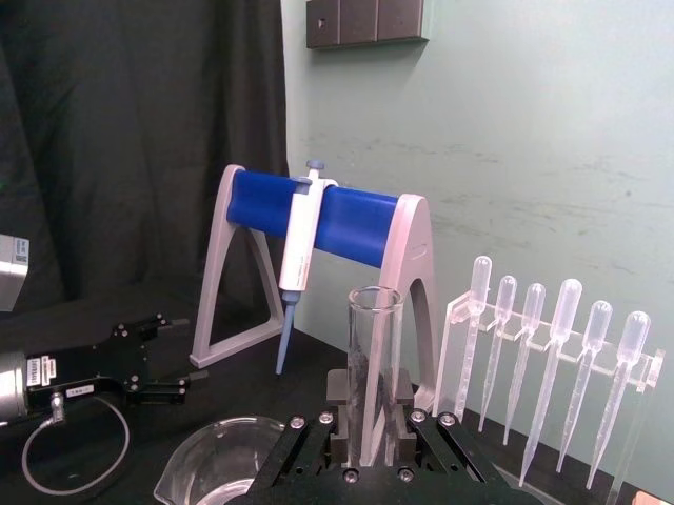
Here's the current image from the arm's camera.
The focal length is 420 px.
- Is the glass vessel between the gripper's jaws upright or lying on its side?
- Upright
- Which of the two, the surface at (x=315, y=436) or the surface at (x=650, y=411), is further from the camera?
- It's the surface at (x=650, y=411).
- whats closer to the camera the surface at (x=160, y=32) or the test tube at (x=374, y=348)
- It's the test tube at (x=374, y=348).
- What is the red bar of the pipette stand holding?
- The bar is blue, not red; it holds a white and blue pipette.
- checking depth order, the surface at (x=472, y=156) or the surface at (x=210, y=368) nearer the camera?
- The surface at (x=210, y=368) is closer.
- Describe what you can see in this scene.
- A black gripper in the foreground holds a clear cylindrical glass vessel above a dark work surface, with lab equipment around it. There is a stand with a blue bar, a clear rack and a glass beaker, and part of another robotic gripper shows on the left. Behind them are a dark curtain and a pale wall.
